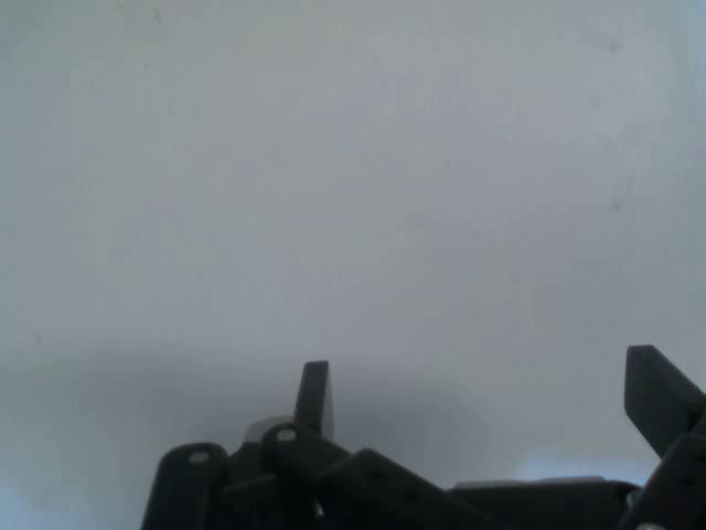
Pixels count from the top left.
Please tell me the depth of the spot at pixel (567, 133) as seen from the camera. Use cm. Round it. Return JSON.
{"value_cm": 33}
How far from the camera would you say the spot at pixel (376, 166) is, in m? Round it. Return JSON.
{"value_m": 0.34}
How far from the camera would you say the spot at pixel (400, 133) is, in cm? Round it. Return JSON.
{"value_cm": 34}
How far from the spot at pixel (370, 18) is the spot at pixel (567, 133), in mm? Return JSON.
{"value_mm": 114}
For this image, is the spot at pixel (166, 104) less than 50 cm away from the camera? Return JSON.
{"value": true}
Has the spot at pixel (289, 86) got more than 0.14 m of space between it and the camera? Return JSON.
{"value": true}
